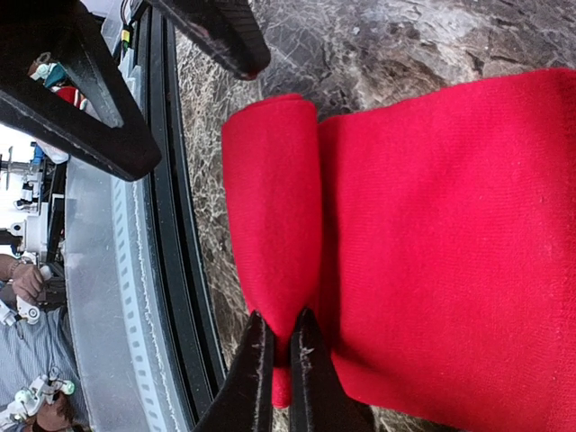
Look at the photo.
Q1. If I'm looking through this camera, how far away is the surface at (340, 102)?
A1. Around 9.0 centimetres.

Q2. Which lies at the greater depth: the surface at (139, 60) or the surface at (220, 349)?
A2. That would be the surface at (139, 60).

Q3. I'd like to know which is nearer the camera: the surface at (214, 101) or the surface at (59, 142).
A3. Closer: the surface at (59, 142)

